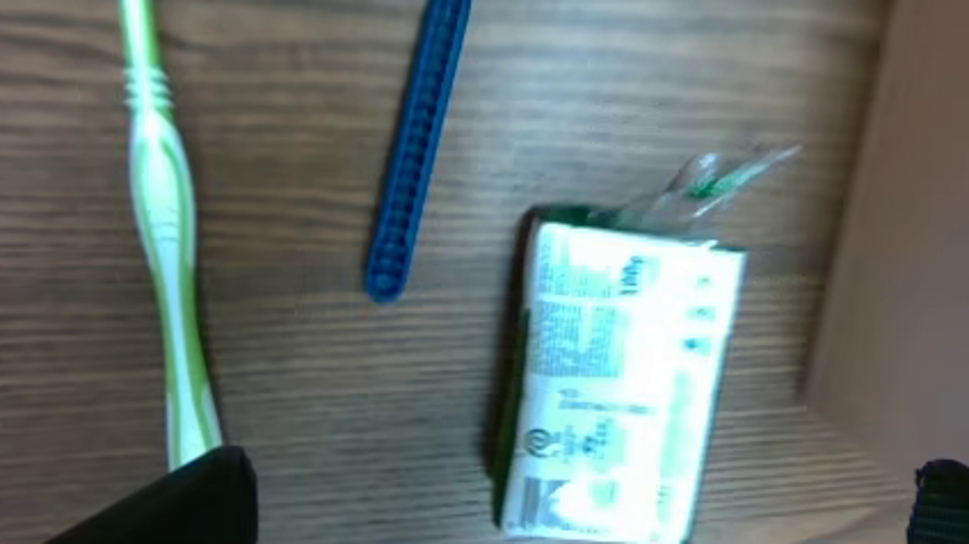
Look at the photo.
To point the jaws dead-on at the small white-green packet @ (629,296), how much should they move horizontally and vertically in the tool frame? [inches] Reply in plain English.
It's 0.4 inches to the right and 1.2 inches down in the gripper's frame.
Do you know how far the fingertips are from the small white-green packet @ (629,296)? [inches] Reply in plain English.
Something like 3.9 inches.
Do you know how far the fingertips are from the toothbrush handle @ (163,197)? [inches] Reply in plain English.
Something like 5.5 inches.
